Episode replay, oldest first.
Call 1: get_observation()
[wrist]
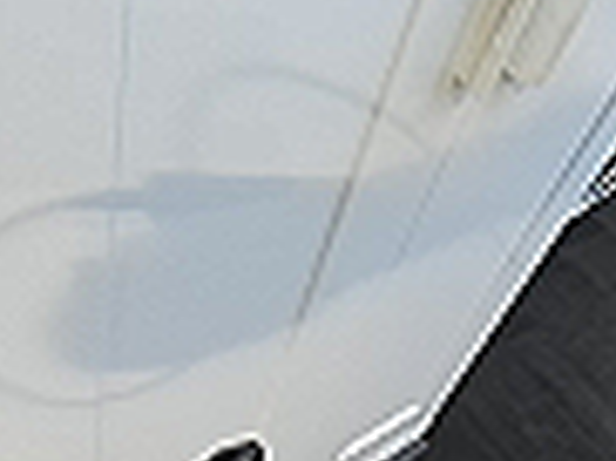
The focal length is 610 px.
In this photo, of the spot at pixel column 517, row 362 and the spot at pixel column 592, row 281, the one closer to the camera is the spot at pixel column 517, row 362.
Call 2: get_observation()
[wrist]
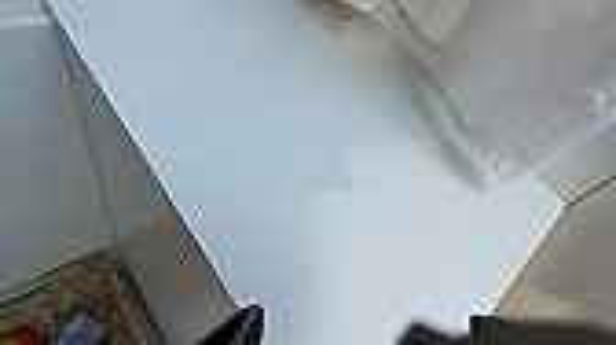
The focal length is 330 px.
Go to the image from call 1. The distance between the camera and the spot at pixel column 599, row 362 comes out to 1.51 m.
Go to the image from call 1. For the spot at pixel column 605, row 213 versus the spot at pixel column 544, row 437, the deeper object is the spot at pixel column 605, row 213.
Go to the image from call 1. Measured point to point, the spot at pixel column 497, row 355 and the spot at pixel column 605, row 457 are 0.31 m apart.
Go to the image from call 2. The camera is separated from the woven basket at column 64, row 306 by 0.71 m.
